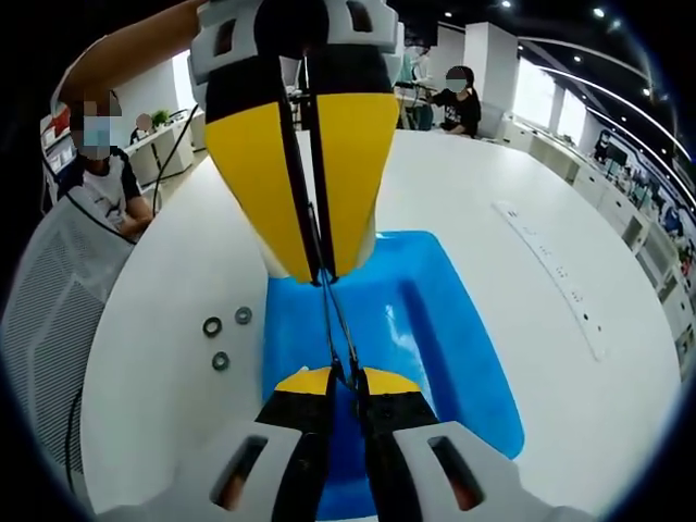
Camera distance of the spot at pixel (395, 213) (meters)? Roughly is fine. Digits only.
0.28

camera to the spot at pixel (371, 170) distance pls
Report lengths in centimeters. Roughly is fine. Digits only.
5

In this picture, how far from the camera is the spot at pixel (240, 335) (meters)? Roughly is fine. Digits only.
0.16

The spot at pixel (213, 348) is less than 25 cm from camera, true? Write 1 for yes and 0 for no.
1

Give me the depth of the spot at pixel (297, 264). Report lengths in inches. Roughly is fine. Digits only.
2

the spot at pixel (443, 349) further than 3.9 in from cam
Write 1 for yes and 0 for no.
1

